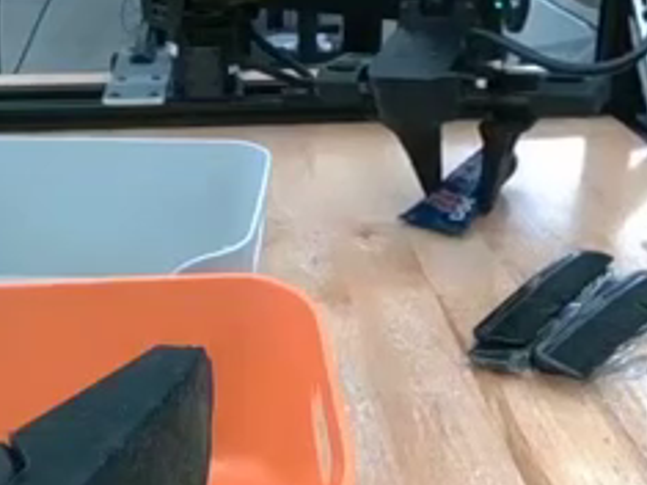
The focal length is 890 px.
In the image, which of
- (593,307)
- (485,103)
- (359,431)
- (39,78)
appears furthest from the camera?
(39,78)

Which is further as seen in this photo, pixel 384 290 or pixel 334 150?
pixel 334 150

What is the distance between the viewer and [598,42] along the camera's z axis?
768 mm

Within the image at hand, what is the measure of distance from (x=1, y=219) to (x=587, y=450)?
0.324 meters

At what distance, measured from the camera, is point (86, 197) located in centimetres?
48.3

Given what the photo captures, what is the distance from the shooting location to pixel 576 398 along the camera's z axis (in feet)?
1.316

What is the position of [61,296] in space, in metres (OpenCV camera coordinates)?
(-0.094, 0.019, 0.325)

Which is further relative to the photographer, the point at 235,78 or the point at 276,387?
the point at 235,78

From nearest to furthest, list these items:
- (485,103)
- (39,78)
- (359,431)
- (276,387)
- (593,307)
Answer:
(276,387), (359,431), (593,307), (485,103), (39,78)

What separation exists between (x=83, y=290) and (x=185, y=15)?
0.444 meters

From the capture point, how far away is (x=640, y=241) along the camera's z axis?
55.1cm

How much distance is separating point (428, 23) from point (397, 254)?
0.448ft

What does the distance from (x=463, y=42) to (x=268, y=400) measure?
10.09 inches

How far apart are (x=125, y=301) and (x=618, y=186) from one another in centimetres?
42.0

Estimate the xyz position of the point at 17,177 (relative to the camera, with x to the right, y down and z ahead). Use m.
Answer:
(-0.163, -0.035, 0.480)

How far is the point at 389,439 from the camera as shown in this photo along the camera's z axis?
0.376m

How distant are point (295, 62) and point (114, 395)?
2.399 ft

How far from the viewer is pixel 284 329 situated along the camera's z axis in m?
0.322

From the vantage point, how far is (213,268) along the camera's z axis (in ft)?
1.161

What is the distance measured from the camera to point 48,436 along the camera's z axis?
76mm

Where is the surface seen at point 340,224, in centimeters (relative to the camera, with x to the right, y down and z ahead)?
(1.1, -1.2, 57.0)

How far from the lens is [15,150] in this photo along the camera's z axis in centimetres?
47.5

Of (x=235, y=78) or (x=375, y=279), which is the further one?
(x=235, y=78)
